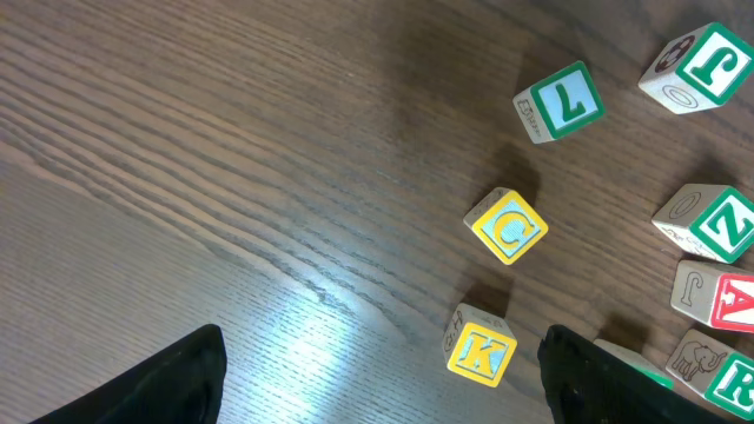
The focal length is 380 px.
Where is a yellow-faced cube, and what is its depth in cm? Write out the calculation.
Location: (503, 222)
Endpoints: (485, 243), (527, 203)
Size in the image = √((527 − 485)² + (243 − 203)²) = 58 px
Actual size ≈ 2.9 cm
Depth = focal length × actual size ÷ size in the image = 380 × 2.9 ÷ 58 = 19.0 cm
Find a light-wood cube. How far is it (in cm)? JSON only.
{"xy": [705, 218], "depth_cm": 19.2}
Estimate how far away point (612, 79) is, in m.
0.215
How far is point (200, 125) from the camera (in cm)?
23.2
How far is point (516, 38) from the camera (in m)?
0.215
